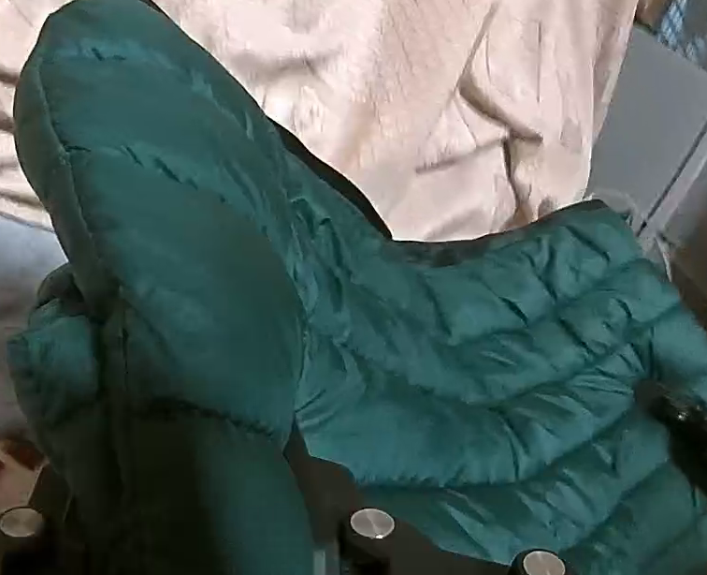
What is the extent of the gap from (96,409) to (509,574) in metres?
0.07

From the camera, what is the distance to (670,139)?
43.88 inches

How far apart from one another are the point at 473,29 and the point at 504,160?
21.7 cm

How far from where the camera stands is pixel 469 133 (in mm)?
660

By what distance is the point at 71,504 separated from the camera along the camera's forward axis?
75mm

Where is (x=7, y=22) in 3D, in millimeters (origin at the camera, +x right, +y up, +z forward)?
(-211, 174, 289)

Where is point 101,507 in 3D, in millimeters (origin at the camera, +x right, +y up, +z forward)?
(-34, -31, 71)

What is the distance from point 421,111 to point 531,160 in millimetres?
246

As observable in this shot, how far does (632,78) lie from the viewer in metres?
1.10

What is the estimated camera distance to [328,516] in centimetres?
8.2

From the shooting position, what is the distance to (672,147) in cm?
111.9

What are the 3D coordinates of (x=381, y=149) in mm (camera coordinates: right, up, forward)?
(29, 129, 537)

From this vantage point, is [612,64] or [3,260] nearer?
[3,260]

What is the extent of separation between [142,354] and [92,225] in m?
0.02

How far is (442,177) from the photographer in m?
0.66

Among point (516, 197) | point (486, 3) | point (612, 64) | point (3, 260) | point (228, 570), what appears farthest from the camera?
point (612, 64)

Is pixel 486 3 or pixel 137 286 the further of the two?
pixel 486 3

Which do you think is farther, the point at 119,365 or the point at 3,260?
the point at 3,260

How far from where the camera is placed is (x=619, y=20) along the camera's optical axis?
0.92m

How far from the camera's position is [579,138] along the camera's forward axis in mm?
909

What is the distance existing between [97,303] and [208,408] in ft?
0.08

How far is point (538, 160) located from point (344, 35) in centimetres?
33.7

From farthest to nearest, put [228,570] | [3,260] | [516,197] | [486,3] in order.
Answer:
[516,197] → [486,3] → [3,260] → [228,570]
